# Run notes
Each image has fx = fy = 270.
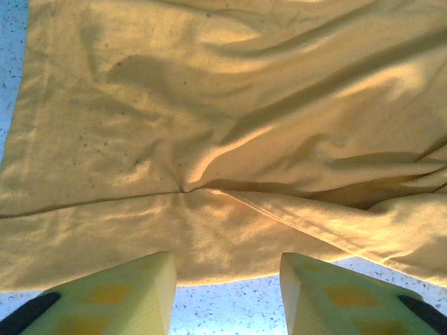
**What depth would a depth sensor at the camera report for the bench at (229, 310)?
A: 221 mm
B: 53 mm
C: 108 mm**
A: 221 mm

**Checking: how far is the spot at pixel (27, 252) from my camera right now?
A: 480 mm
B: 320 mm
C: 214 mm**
C: 214 mm

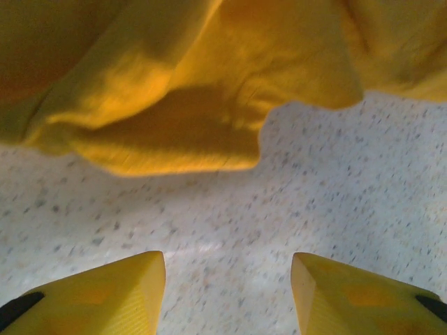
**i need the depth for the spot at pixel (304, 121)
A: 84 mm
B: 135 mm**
B: 135 mm

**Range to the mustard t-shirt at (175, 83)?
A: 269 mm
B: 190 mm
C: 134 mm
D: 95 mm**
D: 95 mm

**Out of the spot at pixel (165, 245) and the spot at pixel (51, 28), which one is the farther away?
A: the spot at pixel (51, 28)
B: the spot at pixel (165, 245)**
B: the spot at pixel (165, 245)

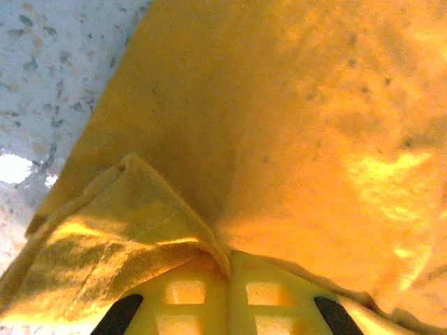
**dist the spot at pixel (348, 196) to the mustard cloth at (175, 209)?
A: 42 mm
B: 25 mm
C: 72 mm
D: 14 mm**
C: 72 mm

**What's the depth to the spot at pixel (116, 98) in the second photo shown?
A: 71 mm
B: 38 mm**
A: 71 mm

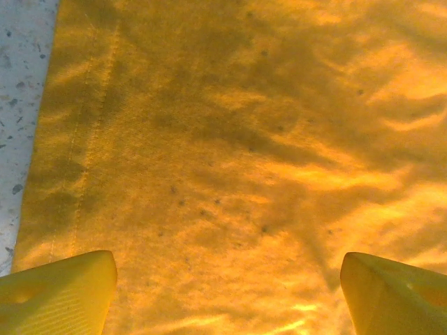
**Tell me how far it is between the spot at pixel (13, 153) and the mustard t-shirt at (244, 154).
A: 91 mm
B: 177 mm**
A: 91 mm

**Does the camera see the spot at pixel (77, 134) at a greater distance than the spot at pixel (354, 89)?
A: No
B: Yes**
A: No

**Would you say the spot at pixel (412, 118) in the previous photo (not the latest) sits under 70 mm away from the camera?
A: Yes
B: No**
B: No

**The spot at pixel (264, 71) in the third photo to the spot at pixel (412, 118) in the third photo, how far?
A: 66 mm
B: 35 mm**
A: 66 mm

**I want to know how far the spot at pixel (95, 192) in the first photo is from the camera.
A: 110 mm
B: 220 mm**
B: 220 mm

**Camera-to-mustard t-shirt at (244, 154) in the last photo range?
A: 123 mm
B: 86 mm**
A: 123 mm

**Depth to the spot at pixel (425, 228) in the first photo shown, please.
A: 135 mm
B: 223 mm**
B: 223 mm

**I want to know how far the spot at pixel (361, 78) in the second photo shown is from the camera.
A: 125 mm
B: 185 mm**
A: 125 mm

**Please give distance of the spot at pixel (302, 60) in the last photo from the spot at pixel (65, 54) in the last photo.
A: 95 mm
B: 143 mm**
A: 95 mm

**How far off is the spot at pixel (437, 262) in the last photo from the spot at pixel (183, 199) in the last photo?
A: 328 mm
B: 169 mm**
B: 169 mm

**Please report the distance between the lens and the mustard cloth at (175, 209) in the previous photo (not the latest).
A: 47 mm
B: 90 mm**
B: 90 mm

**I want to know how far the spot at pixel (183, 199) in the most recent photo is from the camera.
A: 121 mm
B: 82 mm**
A: 121 mm

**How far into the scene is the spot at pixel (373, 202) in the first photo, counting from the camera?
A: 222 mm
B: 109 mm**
A: 222 mm

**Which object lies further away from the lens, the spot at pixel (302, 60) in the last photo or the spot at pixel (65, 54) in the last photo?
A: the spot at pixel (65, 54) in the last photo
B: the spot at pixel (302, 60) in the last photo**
B: the spot at pixel (302, 60) in the last photo

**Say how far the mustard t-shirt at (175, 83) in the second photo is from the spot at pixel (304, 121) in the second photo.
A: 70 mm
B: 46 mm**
A: 70 mm

